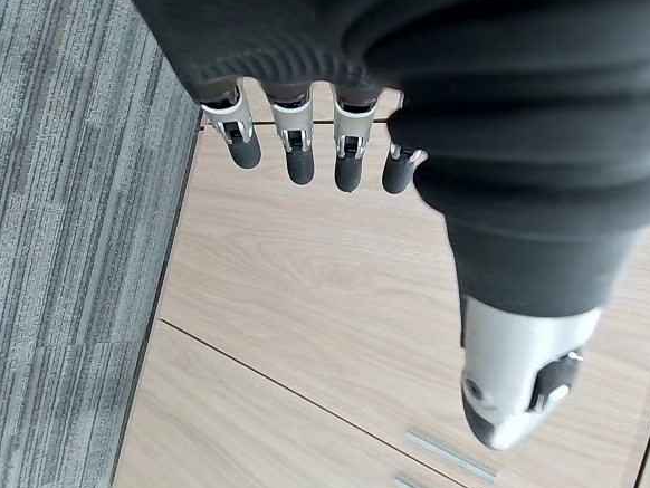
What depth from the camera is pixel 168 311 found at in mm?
726

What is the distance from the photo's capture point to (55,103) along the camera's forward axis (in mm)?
562

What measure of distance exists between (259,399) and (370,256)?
30.2cm

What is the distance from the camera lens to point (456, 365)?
0.409 meters

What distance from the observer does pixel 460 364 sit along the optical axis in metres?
0.406

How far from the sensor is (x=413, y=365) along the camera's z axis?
435 millimetres

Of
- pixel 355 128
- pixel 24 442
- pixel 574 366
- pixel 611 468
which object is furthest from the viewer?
pixel 24 442

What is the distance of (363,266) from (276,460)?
0.334 metres

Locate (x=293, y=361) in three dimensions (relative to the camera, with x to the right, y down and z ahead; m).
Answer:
(-0.050, 0.185, 0.538)

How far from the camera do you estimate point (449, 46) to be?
0.165 feet

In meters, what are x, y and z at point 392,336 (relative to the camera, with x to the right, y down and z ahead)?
(0.089, 0.123, 0.456)

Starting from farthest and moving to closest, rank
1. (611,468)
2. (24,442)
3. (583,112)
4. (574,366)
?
(24,442), (611,468), (574,366), (583,112)

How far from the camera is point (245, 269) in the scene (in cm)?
62.3

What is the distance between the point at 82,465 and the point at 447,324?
778 millimetres

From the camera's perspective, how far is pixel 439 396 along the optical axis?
41.3 centimetres

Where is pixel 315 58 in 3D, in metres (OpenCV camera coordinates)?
(-0.002, -0.036, 0.071)

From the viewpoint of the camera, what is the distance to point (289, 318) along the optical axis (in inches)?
21.74

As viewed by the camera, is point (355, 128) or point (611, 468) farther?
point (611, 468)

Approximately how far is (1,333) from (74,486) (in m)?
0.370

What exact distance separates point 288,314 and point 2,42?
0.565m

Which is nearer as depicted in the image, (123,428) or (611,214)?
(611,214)

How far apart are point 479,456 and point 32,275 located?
707 millimetres
